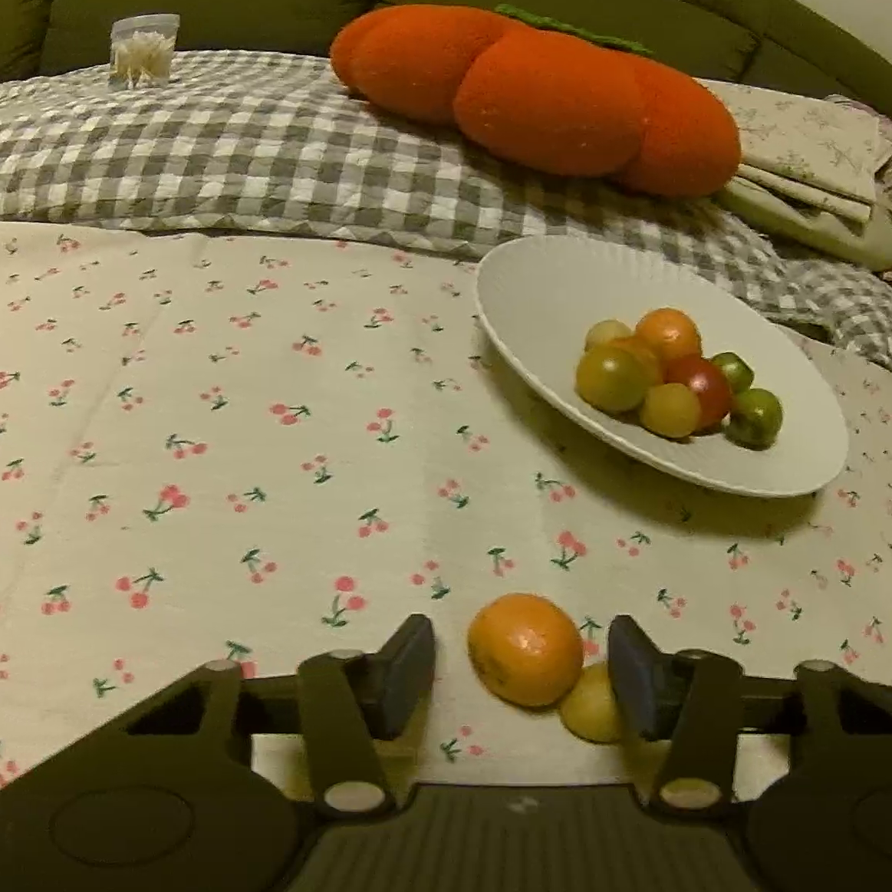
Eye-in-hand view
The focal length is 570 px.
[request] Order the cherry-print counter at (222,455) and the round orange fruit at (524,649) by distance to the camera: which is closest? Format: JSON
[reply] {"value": "round orange fruit"}
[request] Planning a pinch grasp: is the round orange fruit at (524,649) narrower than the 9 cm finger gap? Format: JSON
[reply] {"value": true}
